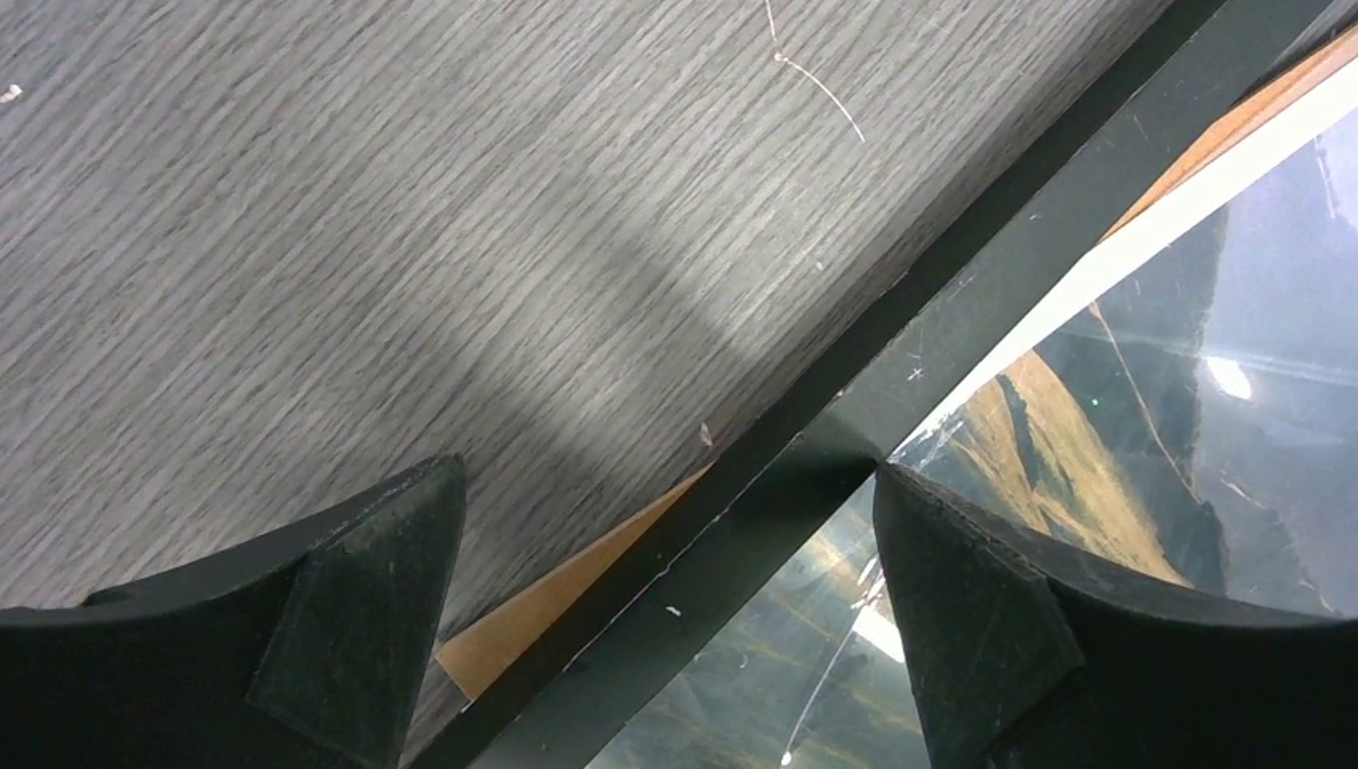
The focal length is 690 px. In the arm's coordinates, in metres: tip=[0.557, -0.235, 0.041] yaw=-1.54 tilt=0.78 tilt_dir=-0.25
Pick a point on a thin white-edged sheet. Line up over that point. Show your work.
Thin white-edged sheet: pixel (1326, 103)
Where the gripper would land: (653, 458)
Error right in the picture ≈ 0.195 m
Error up in the picture ≈ 0.092 m
Picture right, in the arm's axes = (cos(yaw), sin(yaw)) = (cos(-1.54), sin(-1.54)) = (0.031, -1.000)
Picture up, in the arm's axes = (-sin(yaw), cos(yaw)) = (1.000, 0.031)
Move = error right × picture right + error up × picture up = 0.195 × (0.031, -1.000) + 0.092 × (1.000, 0.031) = (0.098, -0.192) m
Goal = tip + move = (0.557, -0.235) + (0.098, -0.192) = (0.655, -0.427) m
Distance to move = √(0.098² + (-0.192)²) = 0.216 m
Lined up already (within 0.02 m)? 0.216 ≥ 0.02, so no
